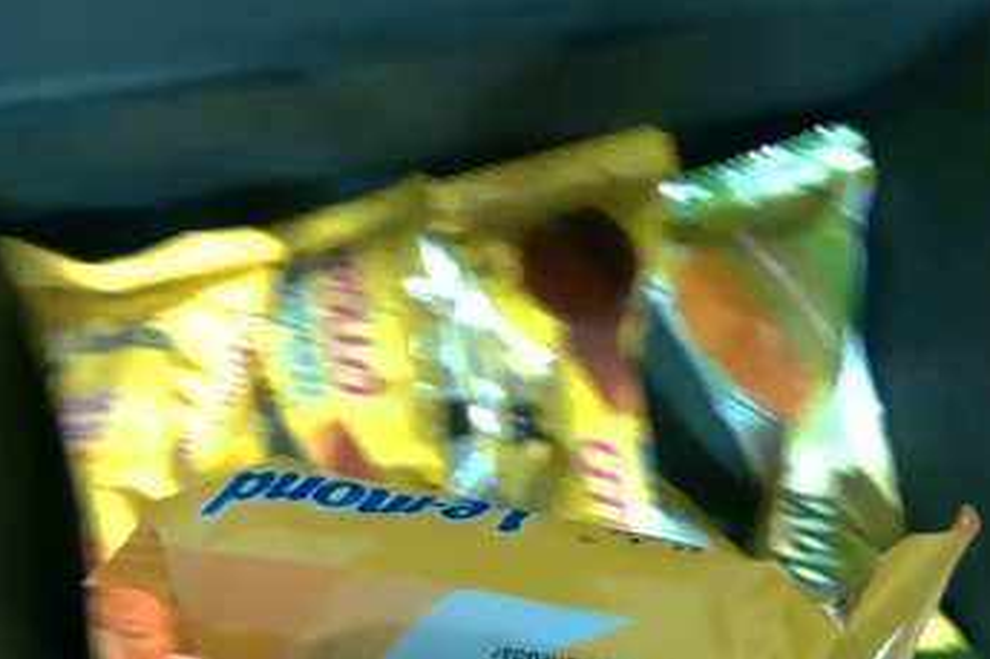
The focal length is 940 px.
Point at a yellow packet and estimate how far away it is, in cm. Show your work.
Location: (355, 395)
Endpoints: (266, 345), (430, 332)
Apparent span = √((430 − 266)² + (345 − 332)²) = 165 px
True span ≈ 3.4 cm
Depth = focal length × true span / apparent span = 940 × 3.4 / 165 = 19.4 cm
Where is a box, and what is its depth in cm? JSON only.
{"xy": [99, 64], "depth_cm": 14.2}
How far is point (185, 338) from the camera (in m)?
0.184
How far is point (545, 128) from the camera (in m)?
0.196
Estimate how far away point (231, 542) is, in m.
0.070
